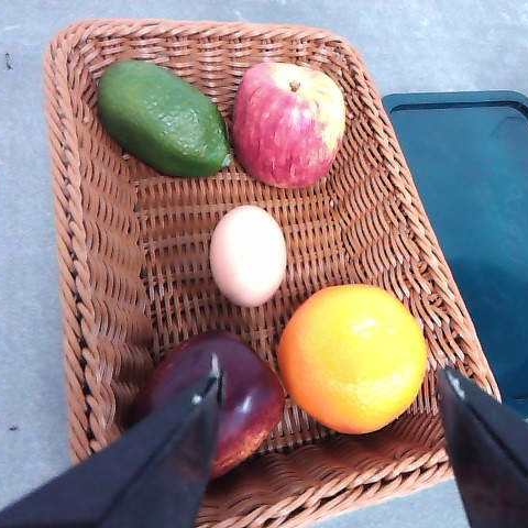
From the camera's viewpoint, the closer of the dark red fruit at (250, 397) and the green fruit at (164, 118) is the dark red fruit.
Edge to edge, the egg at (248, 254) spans 4.2 centimetres.
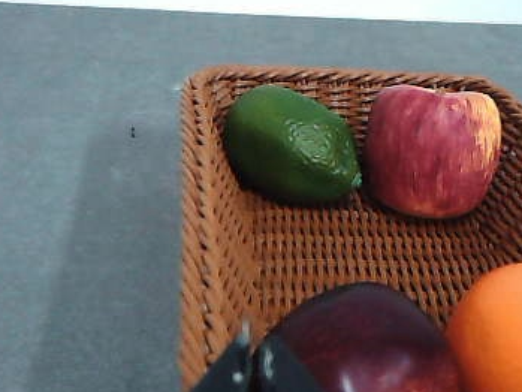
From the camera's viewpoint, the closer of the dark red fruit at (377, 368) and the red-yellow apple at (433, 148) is the dark red fruit.
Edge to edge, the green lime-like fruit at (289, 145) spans 5.7 centimetres.
